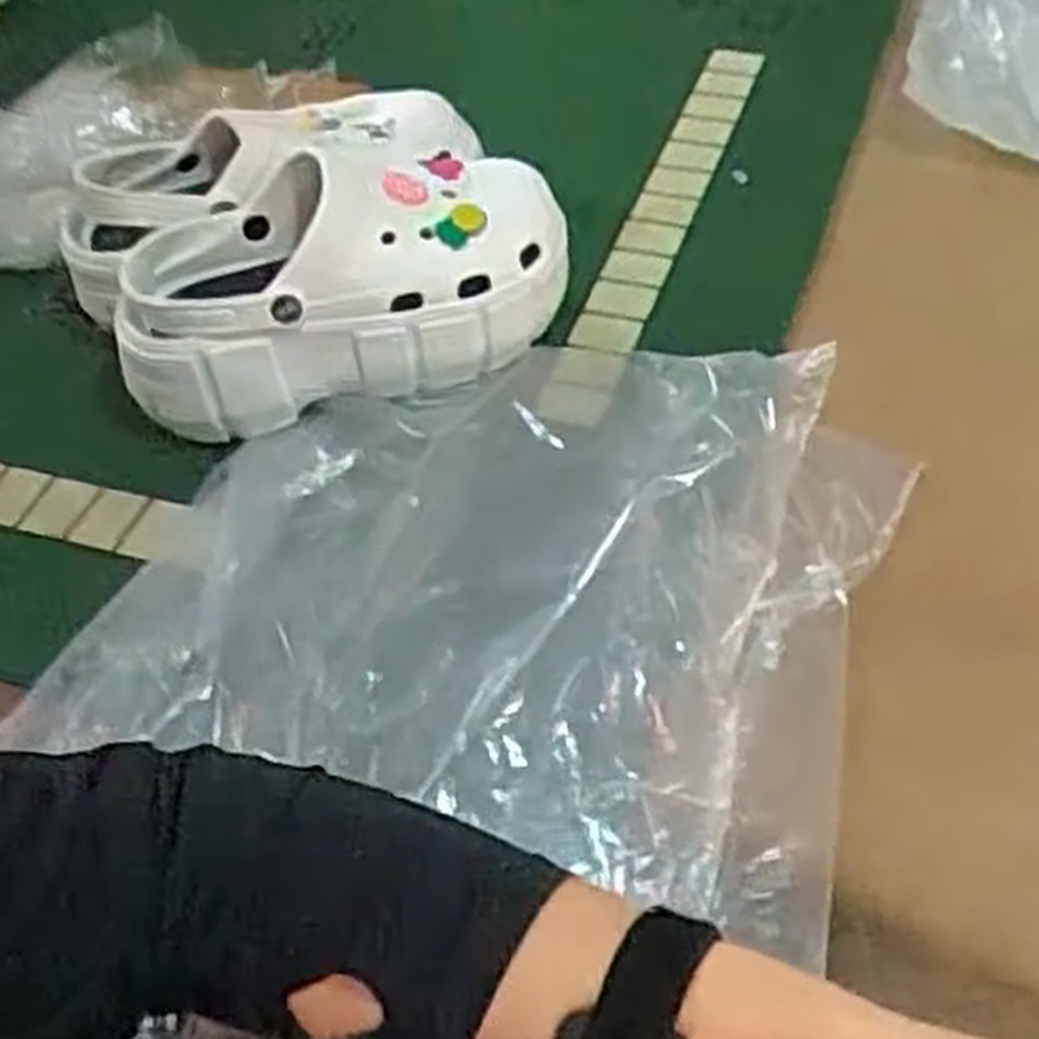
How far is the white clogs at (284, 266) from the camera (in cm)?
72.6
